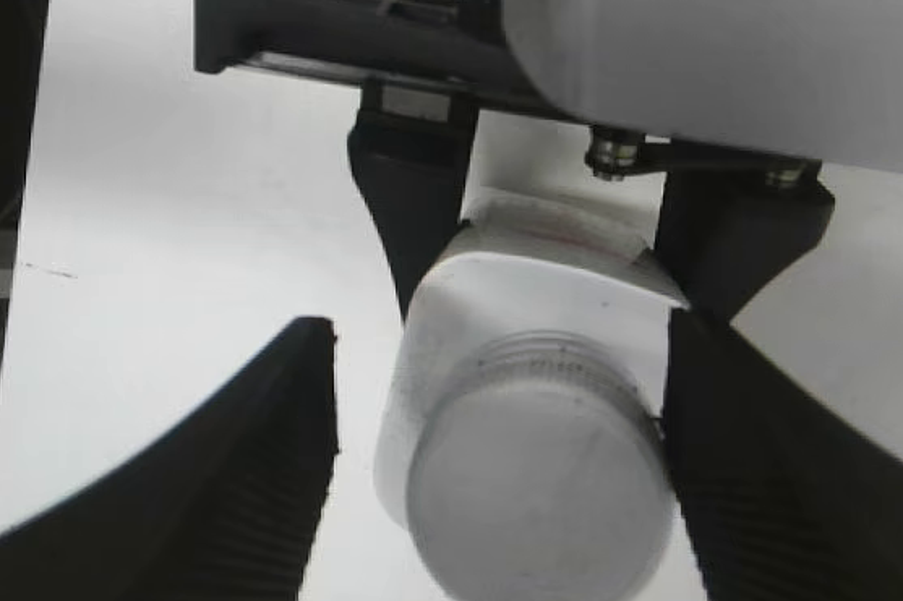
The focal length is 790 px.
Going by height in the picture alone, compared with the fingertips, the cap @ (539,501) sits lower.
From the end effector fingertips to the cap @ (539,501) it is 0.8 inches.
